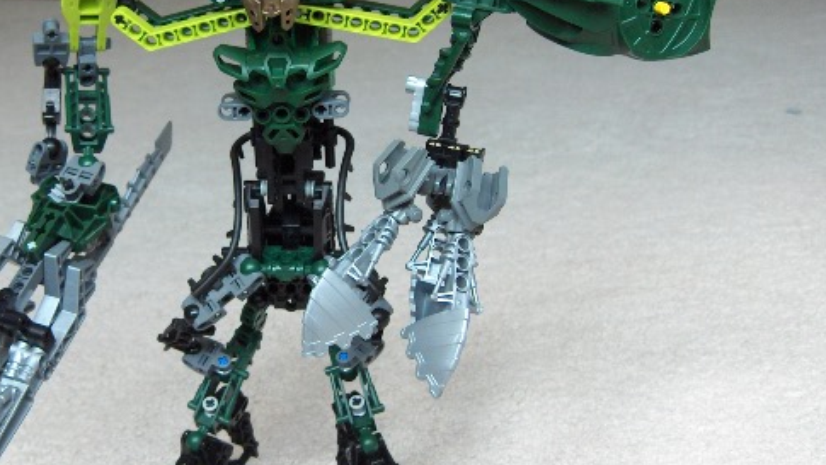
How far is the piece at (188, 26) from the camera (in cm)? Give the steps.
Edges: (112, 22), (249, 25)
Actual span ≈ 5.8 cm
Span in pixels = √((249 − 112)² + (25 − 22)²) = 137 px
Focal length ≈ 1230 px
Depth = focal length × actual span ÷ span in pixels = 1230 × 5.8 ÷ 137 = 52.1 cm
